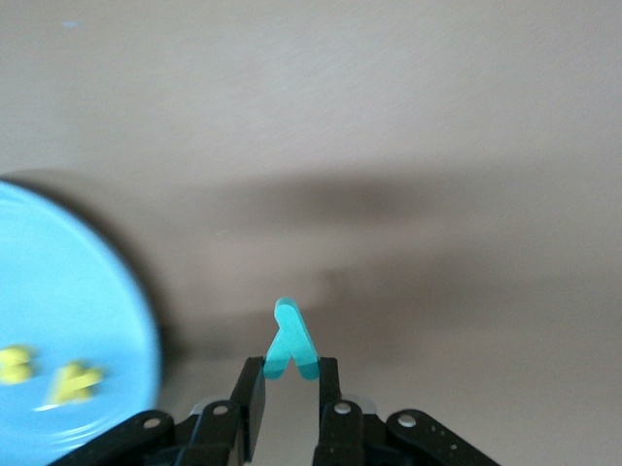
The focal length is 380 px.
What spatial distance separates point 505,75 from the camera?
0.618 ft

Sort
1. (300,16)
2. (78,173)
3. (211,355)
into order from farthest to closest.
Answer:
(211,355), (78,173), (300,16)

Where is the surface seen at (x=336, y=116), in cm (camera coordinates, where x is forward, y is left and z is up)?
(19.7, -1.2, 6.3)

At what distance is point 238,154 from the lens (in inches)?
8.00

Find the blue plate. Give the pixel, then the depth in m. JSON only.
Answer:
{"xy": [58, 329], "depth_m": 0.227}

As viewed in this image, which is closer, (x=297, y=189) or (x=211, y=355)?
(x=297, y=189)

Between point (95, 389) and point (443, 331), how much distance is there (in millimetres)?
219

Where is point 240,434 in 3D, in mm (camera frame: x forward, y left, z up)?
(117, 23, -62)

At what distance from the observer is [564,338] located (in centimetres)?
22.2

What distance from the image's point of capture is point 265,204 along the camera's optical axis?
0.209m

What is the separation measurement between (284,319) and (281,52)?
0.133 metres

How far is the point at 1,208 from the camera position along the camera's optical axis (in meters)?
0.205

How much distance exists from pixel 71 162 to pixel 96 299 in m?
0.079

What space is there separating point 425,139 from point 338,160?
4.7 centimetres

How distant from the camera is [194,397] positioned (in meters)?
0.241

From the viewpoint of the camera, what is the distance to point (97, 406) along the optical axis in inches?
9.29

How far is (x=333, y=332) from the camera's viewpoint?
22.7 cm

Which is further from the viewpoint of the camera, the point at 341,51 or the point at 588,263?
the point at 588,263
